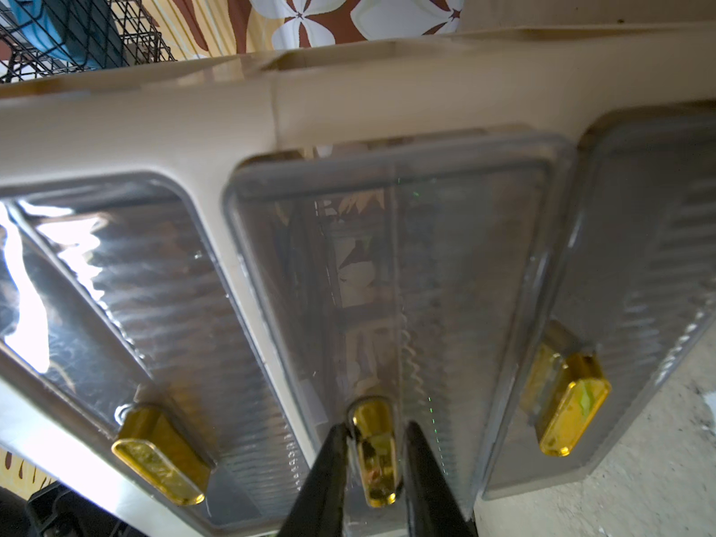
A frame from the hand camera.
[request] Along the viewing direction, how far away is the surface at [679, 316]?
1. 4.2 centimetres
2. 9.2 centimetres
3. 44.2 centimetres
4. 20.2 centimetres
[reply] 2. 9.2 centimetres
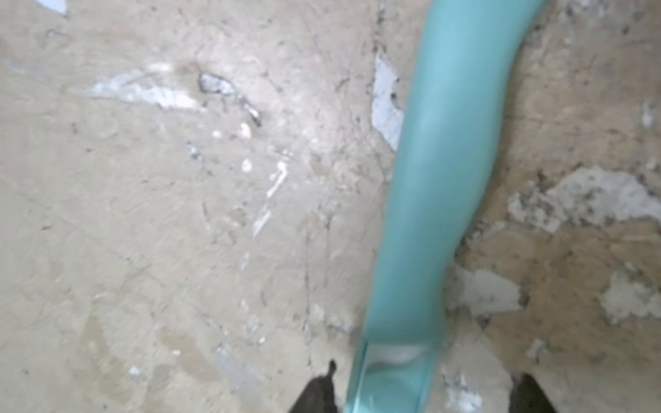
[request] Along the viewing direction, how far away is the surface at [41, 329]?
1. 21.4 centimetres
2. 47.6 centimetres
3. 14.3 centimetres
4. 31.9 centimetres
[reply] 3. 14.3 centimetres
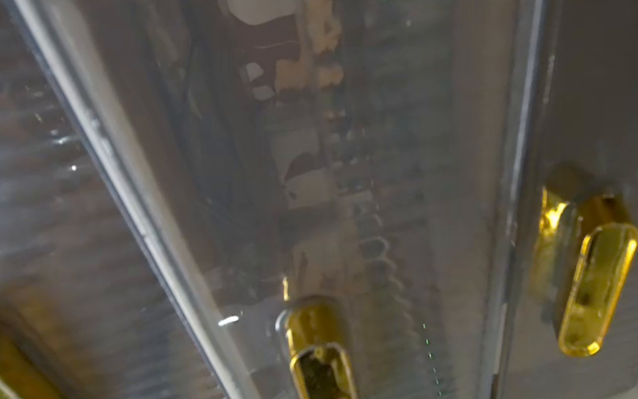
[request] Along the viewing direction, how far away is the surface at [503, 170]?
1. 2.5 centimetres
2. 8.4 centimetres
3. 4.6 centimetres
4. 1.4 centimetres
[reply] 2. 8.4 centimetres
